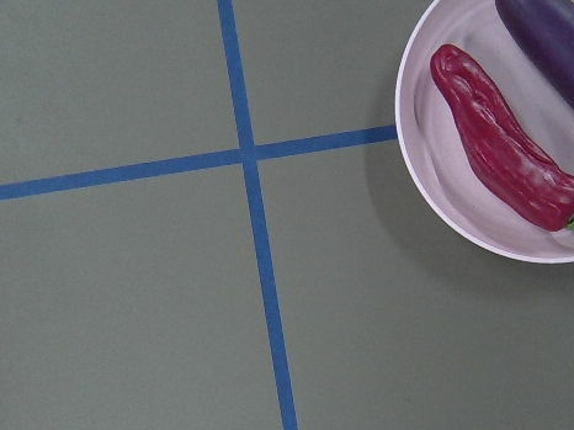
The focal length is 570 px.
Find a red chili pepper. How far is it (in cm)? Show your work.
Pixel: (514, 168)
Endpoints: (495, 195), (541, 149)
Span in the image = √((541 - 495)² + (195 - 149)²) = 65 px
Actual span ≈ 3.8 cm
Distance = focal length × actual span / span in the image = 570 × 3.8 / 65 = 33.3 cm
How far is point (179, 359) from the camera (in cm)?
39.8
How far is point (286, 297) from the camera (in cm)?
39.7
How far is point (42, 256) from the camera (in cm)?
39.6
